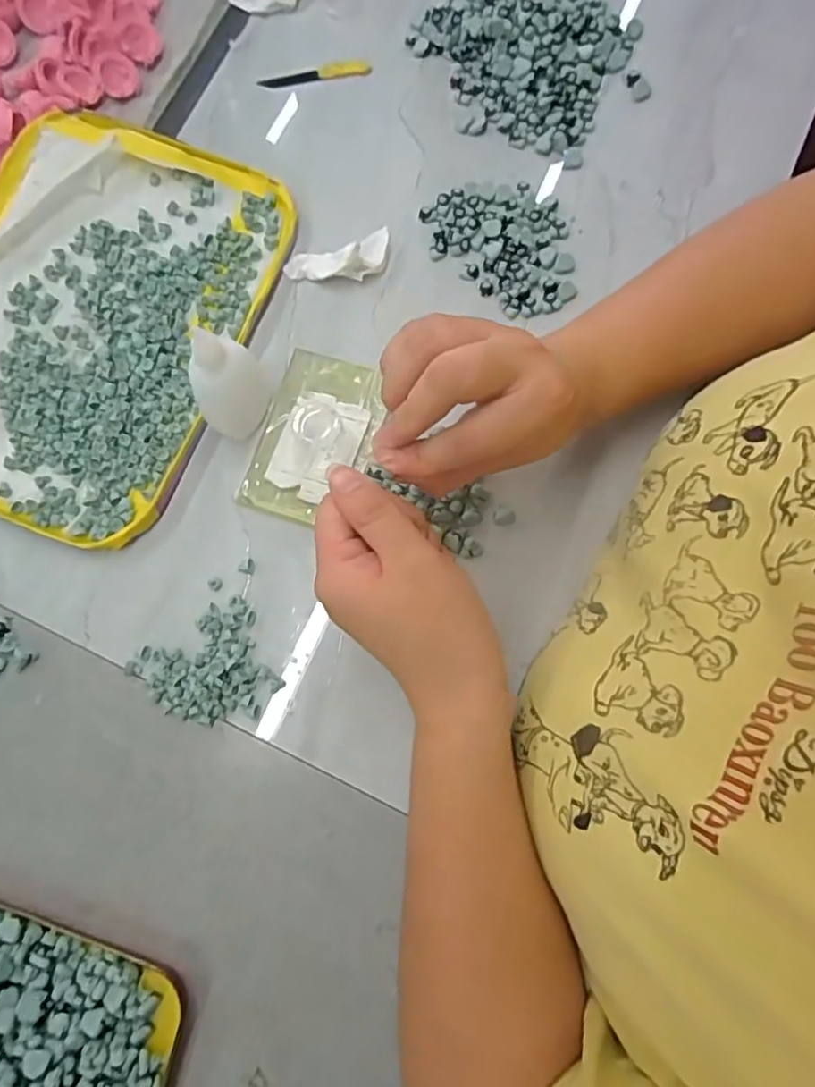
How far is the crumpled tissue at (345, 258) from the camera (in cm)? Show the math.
Endpoints: (283, 273), (389, 239)
Physical size ≈ 7.2 cm
Size in the image = √((389 − 283)² + (273 − 239)²) = 111 px
Focal length ≈ 640 px
Distance from the camera = focal length × physical size ÷ size in the image = 640 × 7.2 ÷ 111 = 41.5 cm
